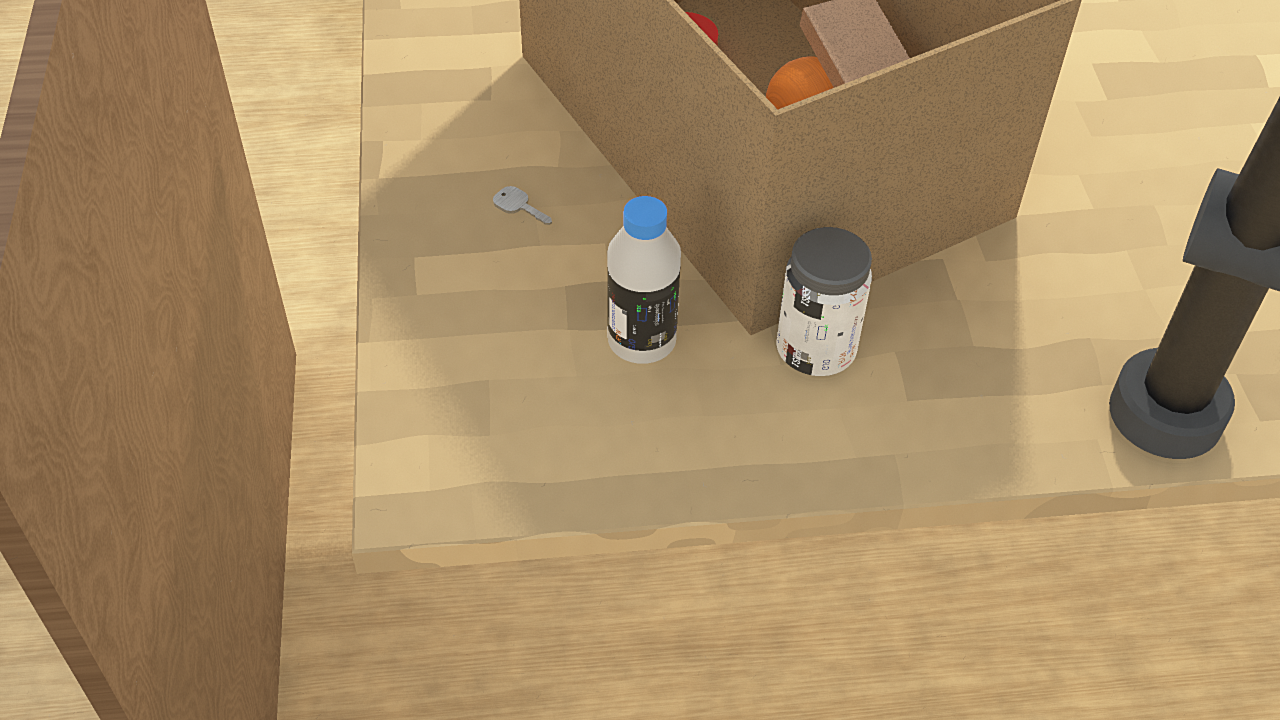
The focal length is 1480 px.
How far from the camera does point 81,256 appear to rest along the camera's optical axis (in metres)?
1.091

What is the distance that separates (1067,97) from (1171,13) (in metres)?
0.172

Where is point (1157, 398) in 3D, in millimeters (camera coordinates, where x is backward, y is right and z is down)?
(-1044, 366, 27)

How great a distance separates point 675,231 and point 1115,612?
3.208 ft

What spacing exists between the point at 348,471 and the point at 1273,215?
136.1 centimetres

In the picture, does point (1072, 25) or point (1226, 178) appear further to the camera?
point (1072, 25)

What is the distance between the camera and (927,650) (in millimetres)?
1816

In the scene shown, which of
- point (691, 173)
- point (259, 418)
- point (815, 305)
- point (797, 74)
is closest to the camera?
point (815, 305)

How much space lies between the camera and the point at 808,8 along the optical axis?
1210 millimetres

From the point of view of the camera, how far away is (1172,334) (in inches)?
39.63

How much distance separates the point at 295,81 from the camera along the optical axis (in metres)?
2.474

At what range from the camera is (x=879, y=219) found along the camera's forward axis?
1108mm

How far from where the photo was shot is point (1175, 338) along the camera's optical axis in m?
1.003

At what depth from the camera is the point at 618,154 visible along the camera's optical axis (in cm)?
122.2

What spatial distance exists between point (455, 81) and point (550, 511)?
18.34 inches

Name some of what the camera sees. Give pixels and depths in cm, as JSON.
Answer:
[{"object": "bottle", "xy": [643, 284], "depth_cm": 104.0}]

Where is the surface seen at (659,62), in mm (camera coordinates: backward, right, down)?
(-1082, 14, -218)
